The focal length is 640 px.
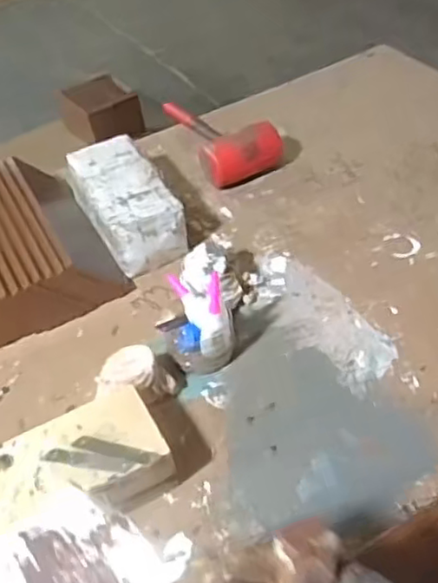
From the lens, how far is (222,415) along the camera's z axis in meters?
0.79

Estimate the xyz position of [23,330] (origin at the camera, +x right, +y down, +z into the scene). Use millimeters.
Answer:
(-274, 56, 893)

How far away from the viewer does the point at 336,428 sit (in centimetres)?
75.4

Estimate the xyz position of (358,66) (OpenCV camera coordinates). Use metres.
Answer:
(0.280, -0.451, 1.324)

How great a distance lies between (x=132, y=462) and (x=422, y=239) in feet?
1.90

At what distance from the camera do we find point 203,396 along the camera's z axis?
805mm

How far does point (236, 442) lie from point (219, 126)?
719 millimetres

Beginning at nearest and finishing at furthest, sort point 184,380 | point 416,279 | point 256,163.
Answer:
point 184,380
point 416,279
point 256,163

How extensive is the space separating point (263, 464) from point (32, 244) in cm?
44.0

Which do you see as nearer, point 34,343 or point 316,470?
point 316,470

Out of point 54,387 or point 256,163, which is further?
point 256,163

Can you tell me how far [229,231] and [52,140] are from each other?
2029 mm

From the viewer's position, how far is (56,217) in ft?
3.57

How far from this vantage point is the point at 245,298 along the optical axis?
35.70 inches

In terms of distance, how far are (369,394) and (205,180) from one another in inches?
20.30

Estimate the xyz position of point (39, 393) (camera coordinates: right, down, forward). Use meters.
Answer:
(-0.235, 0.134, 0.828)

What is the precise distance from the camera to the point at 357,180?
1093 millimetres

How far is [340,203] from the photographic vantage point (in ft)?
3.46

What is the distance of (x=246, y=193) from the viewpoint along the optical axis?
1.11 metres

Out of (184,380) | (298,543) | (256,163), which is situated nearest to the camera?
(298,543)

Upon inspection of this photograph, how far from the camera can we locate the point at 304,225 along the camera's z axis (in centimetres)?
102.7

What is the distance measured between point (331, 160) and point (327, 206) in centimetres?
15.1

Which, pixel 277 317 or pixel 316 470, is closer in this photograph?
pixel 316 470
